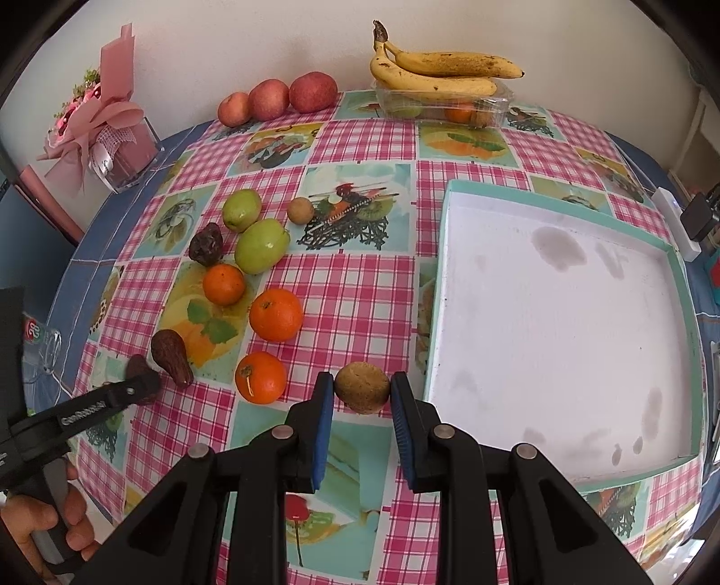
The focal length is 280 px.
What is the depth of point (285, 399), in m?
0.183
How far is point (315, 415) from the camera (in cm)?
8.5
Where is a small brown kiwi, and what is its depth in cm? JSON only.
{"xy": [361, 382], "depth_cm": 11.8}
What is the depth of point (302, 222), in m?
0.240
